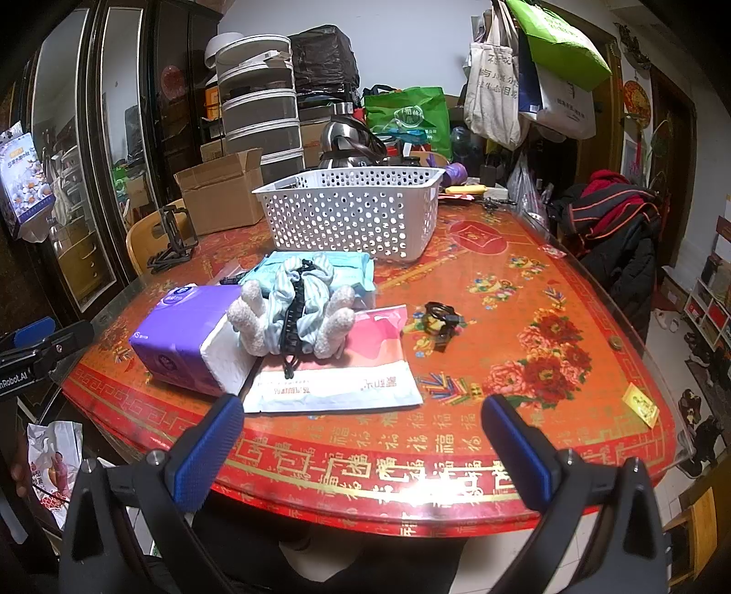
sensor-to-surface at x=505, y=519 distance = 0.13 metres
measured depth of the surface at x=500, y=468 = 0.16 metres
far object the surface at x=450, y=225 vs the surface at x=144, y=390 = the surface at x=450, y=225
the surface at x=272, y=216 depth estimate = 0.44 metres
